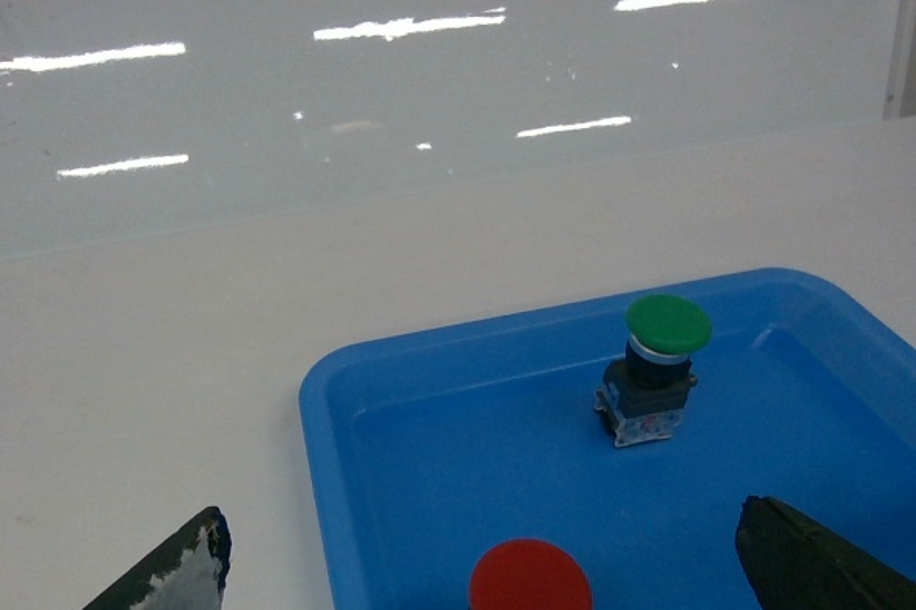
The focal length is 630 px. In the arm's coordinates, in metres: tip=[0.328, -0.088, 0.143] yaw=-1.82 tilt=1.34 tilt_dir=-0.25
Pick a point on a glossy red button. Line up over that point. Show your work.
Glossy red button: at (530, 596)
Where the gripper would land: below the picture
Gap right in the picture ≈ 0.019 m
Gap up in the picture ≈ 0.037 m
Picture right, in the arm's axes = (cos(yaw), sin(yaw)) = (cos(-1.82), sin(-1.82)) = (-0.247, -0.969)
Picture up, in the arm's axes = (-sin(yaw), cos(yaw)) = (0.969, -0.247)
Move = gap right × picture right + gap up × picture up = 0.019 × (-0.247, -0.969) + 0.037 × (0.969, -0.247) = (0.031, -0.028) m
New position = tip + move = (0.328, -0.088) + (0.031, -0.028) = (0.359, -0.116) m
Length of the move = √(0.031² + (-0.028)²) = 0.042 m
Lined up to begin with (within 0.02 m)? 0.042 ≥ 0.02, so no
